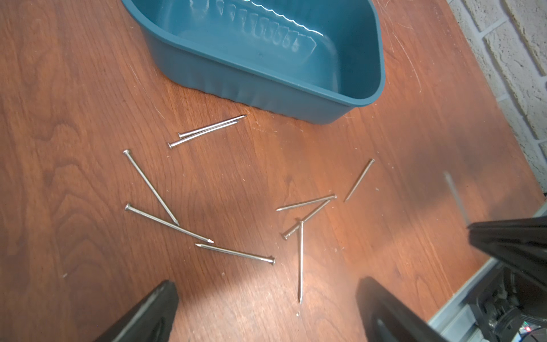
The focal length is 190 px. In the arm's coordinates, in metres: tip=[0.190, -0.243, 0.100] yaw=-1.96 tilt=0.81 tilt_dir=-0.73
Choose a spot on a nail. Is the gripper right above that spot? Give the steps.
Nail: at (130, 208)
Where the gripper would land: (237, 260)
Gap right in the picture ≈ -0.091 m
Gap up in the picture ≈ 0.040 m
Picture right, in the arm's axes = (cos(yaw), sin(yaw)) = (cos(-1.96), sin(-1.96)) = (-0.379, -0.925)
Picture up, in the arm's axes = (-sin(yaw), cos(yaw)) = (0.925, -0.379)
Move = gap right × picture right + gap up × picture up = -0.091 × (-0.379, -0.925) + 0.040 × (0.925, -0.379) = (0.071, 0.069) m
Target = tip + move = (0.190, -0.243) + (0.071, 0.069) = (0.261, -0.174) m
Length of the move = √(0.071² + 0.069²) = 0.099 m
Lined up (within 0.02 m)? 0.099 ≥ 0.02, so no
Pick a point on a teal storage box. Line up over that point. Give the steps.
Teal storage box: at (287, 57)
Where the gripper would land: (237, 260)
Gap right in the picture ≈ 0.053 m
Gap up in the picture ≈ 0.228 m
Picture right, in the arm's axes = (cos(yaw), sin(yaw)) = (cos(-1.96), sin(-1.96)) = (-0.379, -0.925)
Picture up, in the arm's axes = (-sin(yaw), cos(yaw)) = (0.925, -0.379)
Move = gap right × picture right + gap up × picture up = 0.053 × (-0.379, -0.925) + 0.228 × (0.925, -0.379) = (0.191, -0.135) m
Target = tip + move = (0.190, -0.243) + (0.191, -0.135) = (0.381, -0.378) m
Length of the move = √(0.191² + (-0.135)²) = 0.234 m
Already lined up (within 0.02 m)? 0.234 ≥ 0.02, so no
